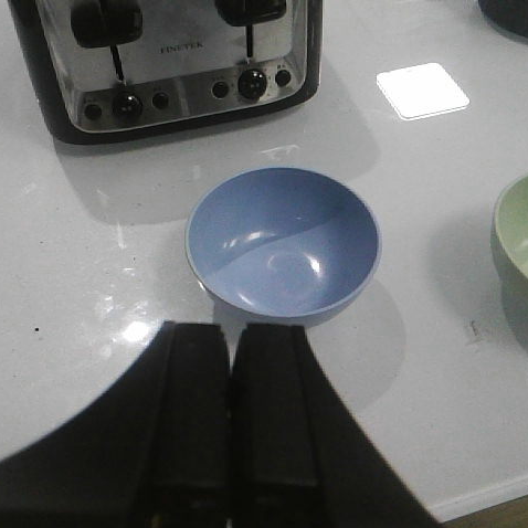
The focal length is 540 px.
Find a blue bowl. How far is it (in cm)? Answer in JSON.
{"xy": [283, 242], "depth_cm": 43.1}
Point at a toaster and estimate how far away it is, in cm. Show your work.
Pixel: (120, 69)
Endpoints: (29, 71), (318, 71)
Size in the image = 318 − 29 = 289 px
Physical size ≈ 25.5 cm
Depth = focal length × physical size ÷ size in the image = 540 × 25.5 ÷ 289 = 47.6 cm
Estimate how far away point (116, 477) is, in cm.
6.8
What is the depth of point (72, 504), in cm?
6.3
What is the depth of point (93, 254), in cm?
44.0
